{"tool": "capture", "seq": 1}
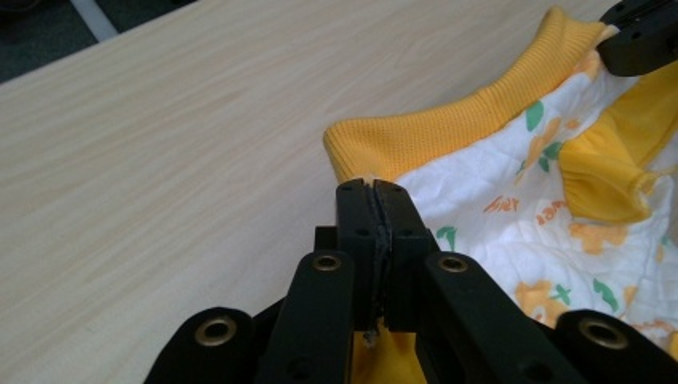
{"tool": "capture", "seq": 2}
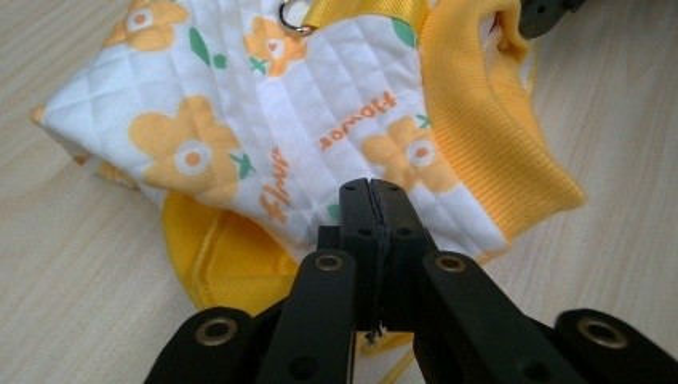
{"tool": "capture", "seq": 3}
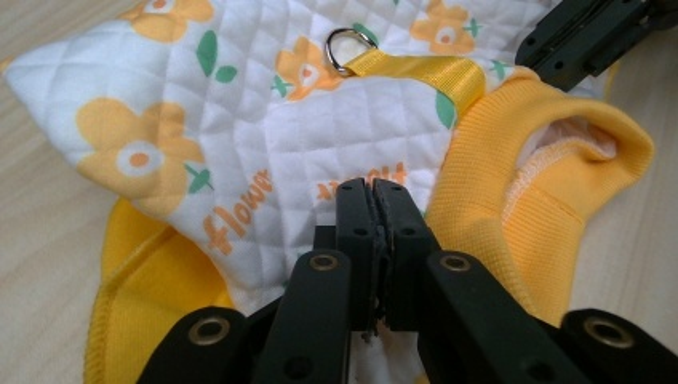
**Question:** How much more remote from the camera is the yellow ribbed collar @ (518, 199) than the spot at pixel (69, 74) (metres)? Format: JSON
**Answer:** {"answer_m": 0.024}

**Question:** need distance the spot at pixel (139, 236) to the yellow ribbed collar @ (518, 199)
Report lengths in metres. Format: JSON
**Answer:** {"answer_m": 0.104}

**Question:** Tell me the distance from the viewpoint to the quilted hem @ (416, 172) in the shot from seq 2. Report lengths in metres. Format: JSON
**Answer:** {"answer_m": 0.099}

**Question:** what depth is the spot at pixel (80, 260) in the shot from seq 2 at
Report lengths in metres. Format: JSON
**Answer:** {"answer_m": 0.118}

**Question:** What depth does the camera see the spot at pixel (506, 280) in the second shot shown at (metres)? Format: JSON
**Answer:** {"answer_m": 0.127}

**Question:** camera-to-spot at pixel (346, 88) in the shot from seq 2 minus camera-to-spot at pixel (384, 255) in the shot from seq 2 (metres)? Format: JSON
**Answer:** {"answer_m": 0.035}

